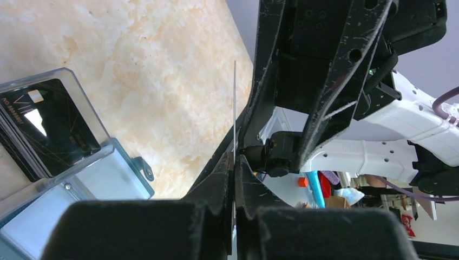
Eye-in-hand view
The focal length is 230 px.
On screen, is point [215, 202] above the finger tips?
No.
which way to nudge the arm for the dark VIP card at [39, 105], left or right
Left.
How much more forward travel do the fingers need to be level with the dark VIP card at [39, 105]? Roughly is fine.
0.08 m.
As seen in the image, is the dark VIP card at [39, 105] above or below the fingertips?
Above.
